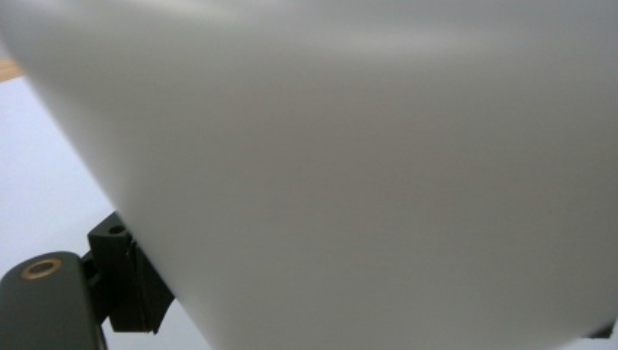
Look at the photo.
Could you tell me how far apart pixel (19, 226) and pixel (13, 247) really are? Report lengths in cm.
1.4 cm
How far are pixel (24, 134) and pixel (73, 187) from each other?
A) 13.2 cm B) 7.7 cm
B
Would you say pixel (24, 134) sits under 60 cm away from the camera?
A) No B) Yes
B
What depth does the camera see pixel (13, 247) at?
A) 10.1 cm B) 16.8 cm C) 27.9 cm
B
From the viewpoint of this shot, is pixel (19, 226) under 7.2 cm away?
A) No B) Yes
A
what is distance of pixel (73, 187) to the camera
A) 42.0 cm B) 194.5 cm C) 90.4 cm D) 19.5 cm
D
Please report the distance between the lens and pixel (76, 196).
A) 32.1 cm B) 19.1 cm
B
